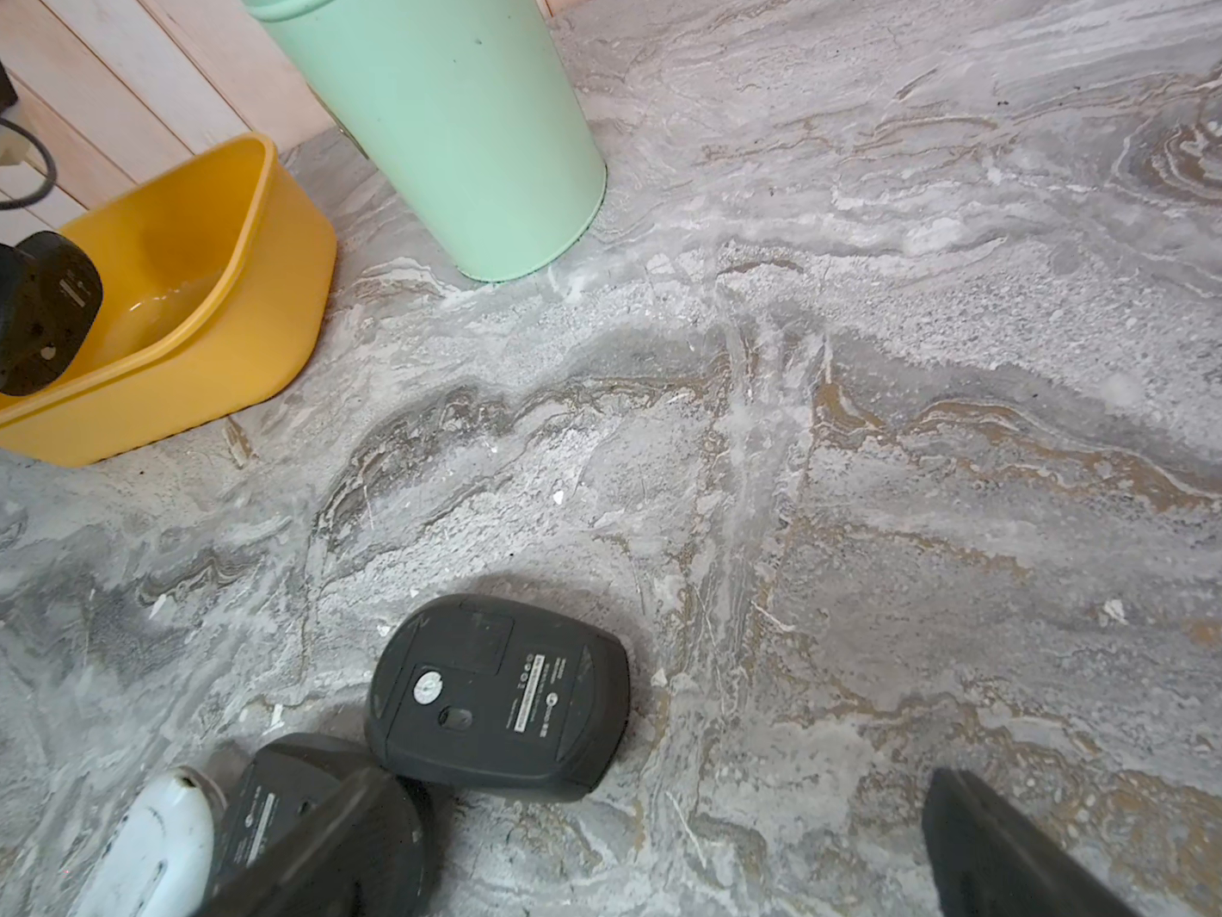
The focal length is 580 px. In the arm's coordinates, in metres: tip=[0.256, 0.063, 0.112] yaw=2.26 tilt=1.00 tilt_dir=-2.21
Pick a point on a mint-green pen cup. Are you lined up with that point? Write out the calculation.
Mint-green pen cup: at (421, 50)
Going straight down, the gripper lands at: (783, 805)
Error right in the picture: about -0.105 m
Error up in the picture: about 0.251 m
Picture right, in the arm's axes = (cos(yaw), sin(yaw)) = (cos(2.26), sin(2.26)) = (-0.636, 0.772)
Picture up, in the arm's axes = (-sin(yaw), cos(yaw)) = (-0.772, -0.636)
Move = error right * picture right + error up * picture up = -0.105 * (-0.636, 0.772) + 0.251 * (-0.772, -0.636) = (-0.127, -0.241) m
Goal = tip + move = (0.256, 0.063) + (-0.127, -0.241) = (0.129, -0.178) m
Length of the move = sqrt((-0.127)^2 + (-0.241)^2) = 0.272 m
Lined up (within 0.02 m)? 0.272 >= 0.02, so no
